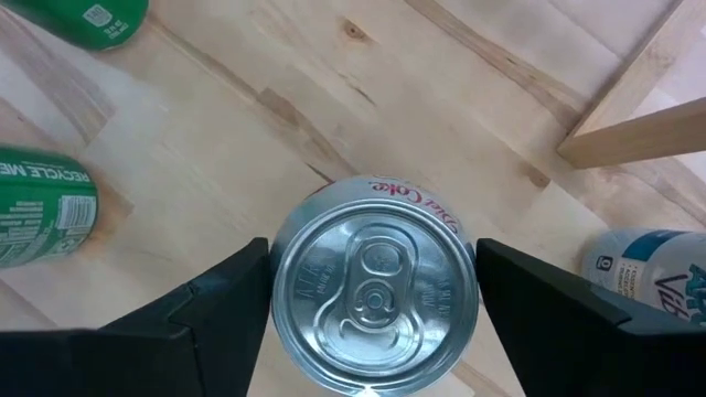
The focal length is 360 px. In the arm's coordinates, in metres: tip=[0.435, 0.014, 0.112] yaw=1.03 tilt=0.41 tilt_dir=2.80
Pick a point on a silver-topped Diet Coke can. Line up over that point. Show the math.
Silver-topped Diet Coke can: pixel (375, 292)
Where the gripper would land: (385, 256)
Gap right in the image ≈ -0.002 m
Gap up in the image ≈ -0.008 m
Image right, in the arm's axes = (cos(yaw), sin(yaw)) = (cos(1.03), sin(1.03)) = (0.515, 0.857)
Image up, in the arm's axes = (-sin(yaw), cos(yaw)) = (-0.857, 0.515)
Move = gap right × image right + gap up × image up = -0.002 × (0.515, 0.857) + (-0.008) × (-0.857, 0.515) = (0.006, -0.006) m
Target = tip + move = (0.435, 0.014) + (0.006, -0.006) = (0.441, 0.008) m
Distance to move = √(0.006² + (-0.006)²) = 0.008 m
Lined up already (within 0.02 m)? 0.008 < 0.02, so yes
